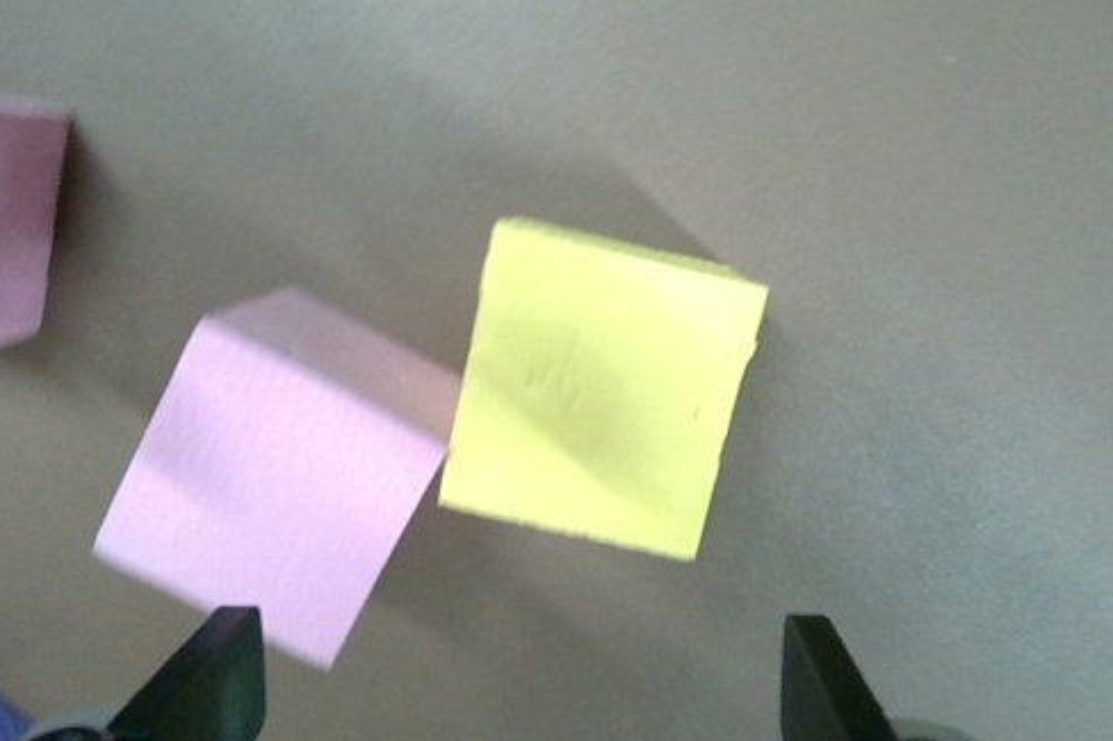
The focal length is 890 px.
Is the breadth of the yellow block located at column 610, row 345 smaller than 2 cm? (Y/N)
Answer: N
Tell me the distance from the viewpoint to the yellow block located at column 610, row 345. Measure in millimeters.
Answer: ~190 mm
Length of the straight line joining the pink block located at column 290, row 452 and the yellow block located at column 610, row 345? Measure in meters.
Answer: ~0.073 m
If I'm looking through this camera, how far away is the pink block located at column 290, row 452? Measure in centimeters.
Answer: ~19.2 cm
